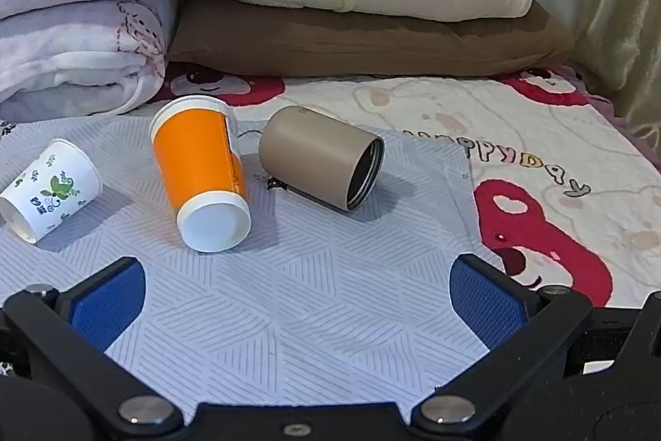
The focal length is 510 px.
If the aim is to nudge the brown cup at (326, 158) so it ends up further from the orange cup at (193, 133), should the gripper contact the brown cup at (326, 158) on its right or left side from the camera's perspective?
Left.
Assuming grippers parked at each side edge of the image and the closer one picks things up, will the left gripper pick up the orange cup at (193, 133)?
Yes.
